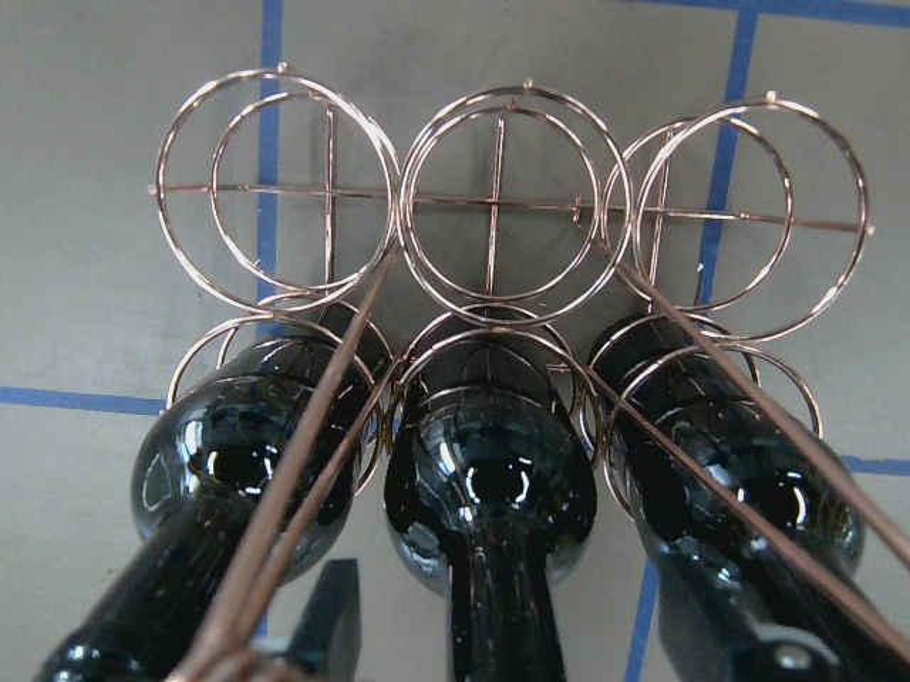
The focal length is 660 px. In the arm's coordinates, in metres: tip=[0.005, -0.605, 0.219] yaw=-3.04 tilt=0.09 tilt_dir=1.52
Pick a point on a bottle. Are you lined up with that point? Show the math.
Bottle: pixel (491, 498)
Where the gripper would land: (508, 583)
Offset right in the picture ≈ -0.003 m
Offset up in the picture ≈ 0.009 m
Picture right, in the arm's axes = (cos(yaw), sin(yaw)) = (cos(-3.04), sin(-3.04)) = (-0.995, -0.101)
Picture up, in the arm's axes = (-sin(yaw), cos(yaw)) = (0.101, -0.995)
Move = offset right * picture right + offset up * picture up = -0.003 * (-0.995, -0.101) + 0.009 * (0.101, -0.995) = (0.004, -0.009) m
Target = tip + move = (0.005, -0.605) + (0.004, -0.009) = (0.009, -0.614) m
Length of the move = sqrt(0.004^2 + (-0.009)^2) = 0.010 m
Lined up (within 0.02 m)? 0.010 < 0.02, so yes
